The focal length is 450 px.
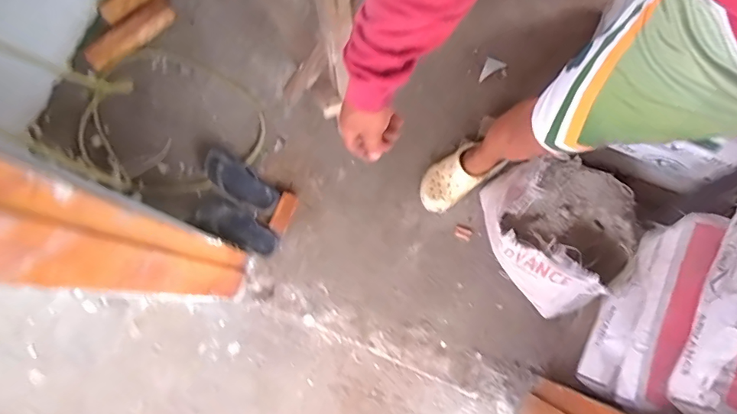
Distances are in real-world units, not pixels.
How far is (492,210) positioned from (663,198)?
378mm

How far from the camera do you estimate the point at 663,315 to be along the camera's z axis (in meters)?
0.762

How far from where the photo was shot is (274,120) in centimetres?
125.8

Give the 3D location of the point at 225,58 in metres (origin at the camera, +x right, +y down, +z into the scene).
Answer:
(-0.437, -0.456, 1.393)

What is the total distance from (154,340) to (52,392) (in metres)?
0.254

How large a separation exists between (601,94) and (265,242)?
2.786 feet

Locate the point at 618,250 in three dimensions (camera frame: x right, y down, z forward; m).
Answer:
(0.549, 0.097, 0.999)

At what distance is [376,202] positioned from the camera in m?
1.226

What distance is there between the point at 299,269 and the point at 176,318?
0.354 m

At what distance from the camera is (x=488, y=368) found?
1115 millimetres

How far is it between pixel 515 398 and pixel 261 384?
626 millimetres

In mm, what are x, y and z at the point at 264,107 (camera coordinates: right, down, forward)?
(-292, -281, 1282)

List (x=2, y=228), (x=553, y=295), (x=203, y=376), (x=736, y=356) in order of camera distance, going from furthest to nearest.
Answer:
(x=203, y=376) → (x=553, y=295) → (x=736, y=356) → (x=2, y=228)

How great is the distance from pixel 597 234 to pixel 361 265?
0.571 m

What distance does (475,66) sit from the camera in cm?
130.4

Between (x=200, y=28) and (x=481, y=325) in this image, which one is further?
(x=200, y=28)

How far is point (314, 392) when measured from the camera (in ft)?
3.796

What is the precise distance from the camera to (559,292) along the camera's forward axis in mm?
988

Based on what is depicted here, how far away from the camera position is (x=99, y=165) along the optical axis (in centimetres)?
118.6

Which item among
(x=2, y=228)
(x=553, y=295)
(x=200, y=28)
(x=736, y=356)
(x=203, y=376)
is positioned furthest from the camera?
(x=200, y=28)

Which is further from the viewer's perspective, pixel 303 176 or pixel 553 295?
pixel 303 176

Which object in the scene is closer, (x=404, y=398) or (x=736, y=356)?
(x=736, y=356)

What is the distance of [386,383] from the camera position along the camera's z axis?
1.186 metres
